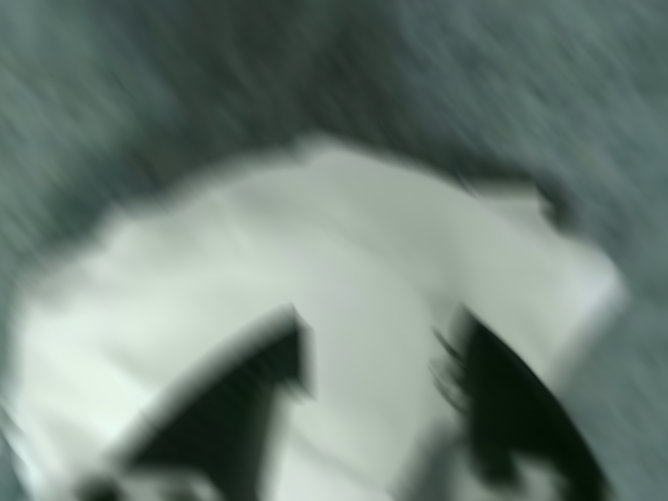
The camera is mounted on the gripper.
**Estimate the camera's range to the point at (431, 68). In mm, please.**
138mm

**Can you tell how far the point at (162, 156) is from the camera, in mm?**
148mm

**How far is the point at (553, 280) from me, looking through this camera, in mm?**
141mm

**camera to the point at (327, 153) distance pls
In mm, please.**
143mm

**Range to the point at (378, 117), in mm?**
143mm

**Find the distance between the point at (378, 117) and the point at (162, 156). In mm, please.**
68mm

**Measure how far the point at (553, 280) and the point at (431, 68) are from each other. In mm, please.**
72mm

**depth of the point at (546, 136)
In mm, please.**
145mm

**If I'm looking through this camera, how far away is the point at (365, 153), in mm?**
142mm

